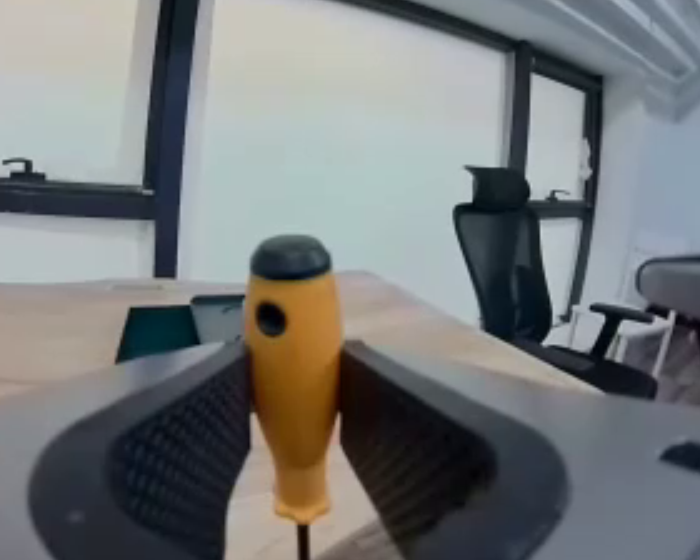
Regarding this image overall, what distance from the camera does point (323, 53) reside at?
120.9 centimetres

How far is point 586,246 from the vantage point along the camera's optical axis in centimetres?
243.8

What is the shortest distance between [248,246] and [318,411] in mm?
1251

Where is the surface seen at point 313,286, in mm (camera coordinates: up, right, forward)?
(-2, -10, 105)

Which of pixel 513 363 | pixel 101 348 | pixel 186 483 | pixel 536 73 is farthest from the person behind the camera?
pixel 536 73

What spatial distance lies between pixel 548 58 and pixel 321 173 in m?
1.529

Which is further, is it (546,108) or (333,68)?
(546,108)

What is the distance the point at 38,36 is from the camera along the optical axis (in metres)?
0.715

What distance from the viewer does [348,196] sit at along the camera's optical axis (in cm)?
145.7

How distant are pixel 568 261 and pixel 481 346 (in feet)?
6.719

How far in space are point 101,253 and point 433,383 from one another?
1236 mm

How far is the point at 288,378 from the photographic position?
0.368 ft

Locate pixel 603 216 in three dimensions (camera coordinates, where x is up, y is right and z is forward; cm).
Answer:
(33.0, 169.2, 233.9)

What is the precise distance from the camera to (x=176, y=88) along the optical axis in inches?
36.51

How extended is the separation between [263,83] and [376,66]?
1.602 feet

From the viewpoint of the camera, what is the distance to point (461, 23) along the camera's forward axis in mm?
1424

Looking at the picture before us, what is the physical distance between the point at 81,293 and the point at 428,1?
1.578 metres

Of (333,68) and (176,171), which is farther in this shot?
(333,68)

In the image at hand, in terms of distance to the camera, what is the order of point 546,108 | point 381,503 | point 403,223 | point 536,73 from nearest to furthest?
point 381,503 → point 403,223 → point 536,73 → point 546,108

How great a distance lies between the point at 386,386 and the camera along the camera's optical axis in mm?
100

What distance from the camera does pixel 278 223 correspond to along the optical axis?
1.342m

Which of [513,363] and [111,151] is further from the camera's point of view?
[111,151]

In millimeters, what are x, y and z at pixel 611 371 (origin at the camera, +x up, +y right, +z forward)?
(-358, 907, 1273)
